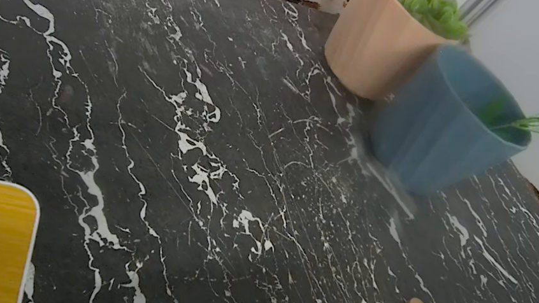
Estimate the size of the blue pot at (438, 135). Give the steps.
Actual size ≈ 15.9 cm
Opposite edges: (398, 178), (499, 80)
Size in pixels = sqrt((499 - 398)^2 + (178 - 80)^2) = 141 px
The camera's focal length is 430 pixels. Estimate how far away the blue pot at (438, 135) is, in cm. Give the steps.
Distance = focal length * actual size / size in pixels = 430 * 15.9 / 141 = 48.5 cm
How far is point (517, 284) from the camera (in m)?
0.531
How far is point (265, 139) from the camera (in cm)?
44.3
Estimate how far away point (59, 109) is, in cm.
34.2
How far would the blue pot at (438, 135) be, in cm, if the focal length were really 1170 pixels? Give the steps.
Distance = focal length * actual size / size in pixels = 1170 * 15.9 / 141 = 131.9 cm
